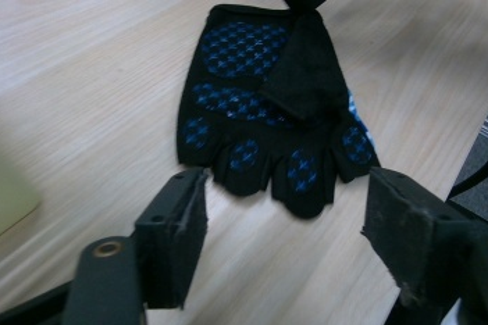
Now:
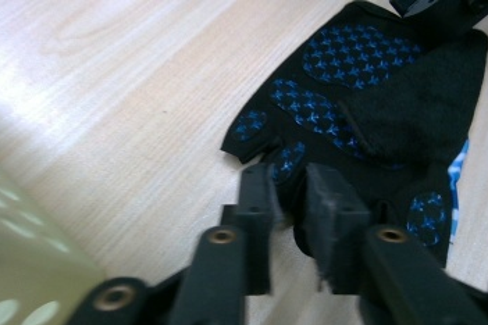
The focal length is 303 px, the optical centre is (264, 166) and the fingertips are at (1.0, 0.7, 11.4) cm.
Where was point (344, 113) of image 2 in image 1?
[267, 97]
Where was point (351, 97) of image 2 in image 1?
[265, 84]
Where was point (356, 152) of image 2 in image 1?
[287, 123]
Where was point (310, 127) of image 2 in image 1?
[243, 117]
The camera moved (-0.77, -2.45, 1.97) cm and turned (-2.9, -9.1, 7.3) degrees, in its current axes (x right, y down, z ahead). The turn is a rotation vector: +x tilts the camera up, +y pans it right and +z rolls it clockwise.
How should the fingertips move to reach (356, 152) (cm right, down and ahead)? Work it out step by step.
In image 1: (287, 123)
Lens distortion: small
Without the rotation = (287, 123) rotated by (2.9, 9.1, -7.3) degrees = (330, 100)
Shift in y = 100 - 152 = -52 px
Pixels from centre = 100 - 166 = -66 px
Depth = (focal length * move down - pixels from centre * move ahead) / shift = (303 * (-2.45) - (-66) * 1.97) / (-52) = (-742.35 - (-130.02)) / (-52) = -612.33 / (-52) = 11.8 cm
Right of the camera = (x - centre x) * depth / focal length = (356 - 264) * 11.8 / 303 = 3.6 cm
Down from the camera = (y - centre y) * depth / focal length = (152 - 166) * 11.8 / 303 = -0.5 cm
Offset = (right, down, depth) - fingertips = (3.6, -0.5, 11.8) - (1.0, 0.7, 11.4) = (2.6, -1.2, 0.4) cm
Is that point where the fingertips would close? maybe
